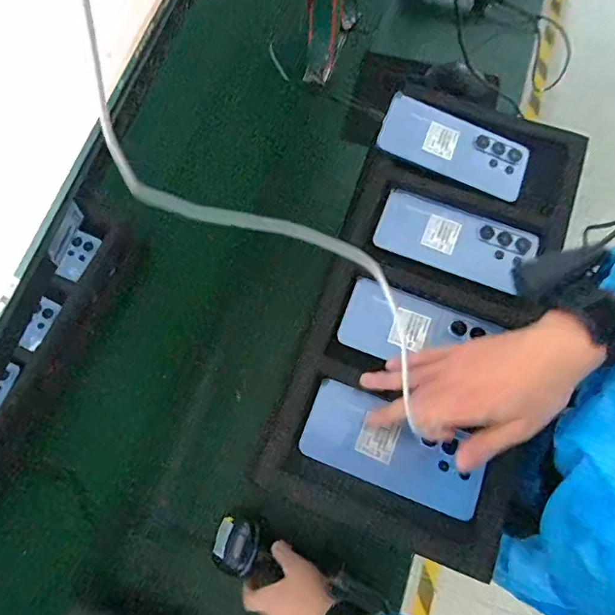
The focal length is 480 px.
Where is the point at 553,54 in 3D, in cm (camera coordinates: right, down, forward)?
(77.2, -79.6, 153.5)

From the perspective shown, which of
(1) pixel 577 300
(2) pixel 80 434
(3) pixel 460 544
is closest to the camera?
(1) pixel 577 300

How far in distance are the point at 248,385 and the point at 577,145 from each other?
1.661ft

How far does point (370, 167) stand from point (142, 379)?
422 mm

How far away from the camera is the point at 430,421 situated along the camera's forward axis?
1.310ft

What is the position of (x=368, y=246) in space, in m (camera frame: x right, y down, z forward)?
(0.067, -0.067, 0.532)

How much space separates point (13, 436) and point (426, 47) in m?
1.054

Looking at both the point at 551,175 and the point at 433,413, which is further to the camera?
the point at 551,175

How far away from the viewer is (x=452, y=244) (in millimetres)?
529

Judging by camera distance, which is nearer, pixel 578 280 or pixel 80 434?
pixel 578 280

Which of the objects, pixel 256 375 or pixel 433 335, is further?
pixel 256 375

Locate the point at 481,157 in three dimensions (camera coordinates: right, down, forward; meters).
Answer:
(0.198, -0.170, 0.554)

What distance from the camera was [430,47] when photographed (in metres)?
1.028

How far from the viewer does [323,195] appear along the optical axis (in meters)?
0.550

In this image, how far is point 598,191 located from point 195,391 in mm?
1419

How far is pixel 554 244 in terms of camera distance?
523 millimetres

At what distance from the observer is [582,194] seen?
1529 millimetres

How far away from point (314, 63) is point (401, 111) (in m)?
0.380

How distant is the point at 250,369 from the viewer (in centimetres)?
69.0

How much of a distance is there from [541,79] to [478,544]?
165.0 cm

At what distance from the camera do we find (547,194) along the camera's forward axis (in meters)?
0.562

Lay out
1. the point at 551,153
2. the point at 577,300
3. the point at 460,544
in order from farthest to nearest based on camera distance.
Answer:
the point at 551,153 → the point at 460,544 → the point at 577,300

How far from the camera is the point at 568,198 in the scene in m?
0.551
